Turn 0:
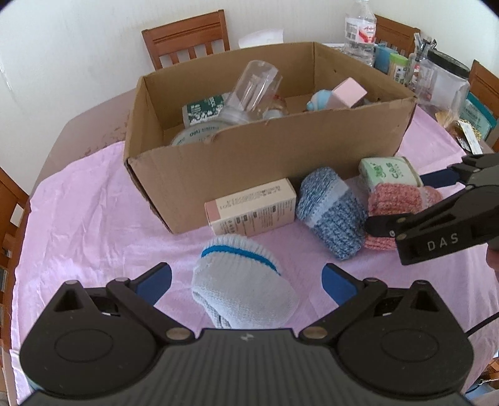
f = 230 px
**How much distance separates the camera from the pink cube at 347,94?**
In this image, the depth of the pink cube at 347,94 is roughly 22.3 cm.

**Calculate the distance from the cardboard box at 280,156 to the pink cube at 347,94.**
As the crow flies, the cardboard box at 280,156 to the pink cube at 347,94 is 12.7 cm.

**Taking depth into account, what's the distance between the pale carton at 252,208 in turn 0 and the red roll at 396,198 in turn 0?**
The direct distance between the pale carton at 252,208 in turn 0 and the red roll at 396,198 in turn 0 works out to 12.7 cm.

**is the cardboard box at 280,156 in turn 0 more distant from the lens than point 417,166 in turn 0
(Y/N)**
N

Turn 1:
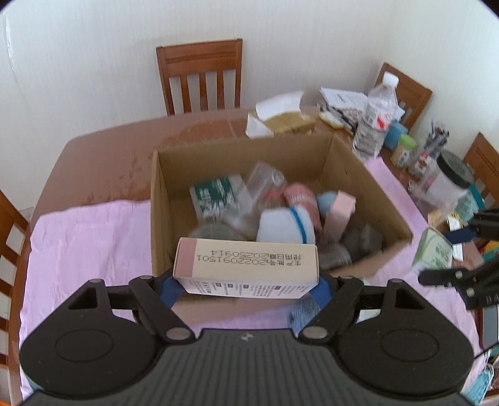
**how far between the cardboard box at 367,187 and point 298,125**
The 3D distance between the cardboard box at 367,187 and point 298,125 comes to 23.4 cm.

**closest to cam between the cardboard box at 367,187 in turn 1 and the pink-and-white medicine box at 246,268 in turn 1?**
Of the two, the cardboard box at 367,187 in turn 1 and the pink-and-white medicine box at 246,268 in turn 1, the one nearest the camera is the pink-and-white medicine box.

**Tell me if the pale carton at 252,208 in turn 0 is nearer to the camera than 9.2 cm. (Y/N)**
N

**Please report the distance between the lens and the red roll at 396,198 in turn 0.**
The camera is separated from the red roll at 396,198 in turn 0 by 17.2 cm.

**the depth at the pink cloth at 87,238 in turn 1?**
Seen from the camera, the pink cloth at 87,238 in turn 1 lies at a depth of 31.9 cm.

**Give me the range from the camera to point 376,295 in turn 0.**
The camera is separated from point 376,295 in turn 0 by 7.7 cm.

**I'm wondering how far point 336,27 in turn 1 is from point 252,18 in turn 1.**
distance from point 252,18 in turn 1 to point 336,27 in turn 1 is roughly 46.4 cm

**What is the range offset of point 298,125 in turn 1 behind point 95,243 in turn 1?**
Compared with point 95,243 in turn 1, point 298,125 in turn 1 is farther from the lens by 16.1 cm.

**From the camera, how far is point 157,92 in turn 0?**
Measured from the camera, point 157,92 in turn 0 is 30.0 cm away.

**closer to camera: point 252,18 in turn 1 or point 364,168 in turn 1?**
Looking at point 252,18 in turn 1 and point 364,168 in turn 1, the camera sits closer to point 364,168 in turn 1.

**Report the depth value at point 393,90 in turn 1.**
The distance between the lens and point 393,90 in turn 1 is 35.8 cm.

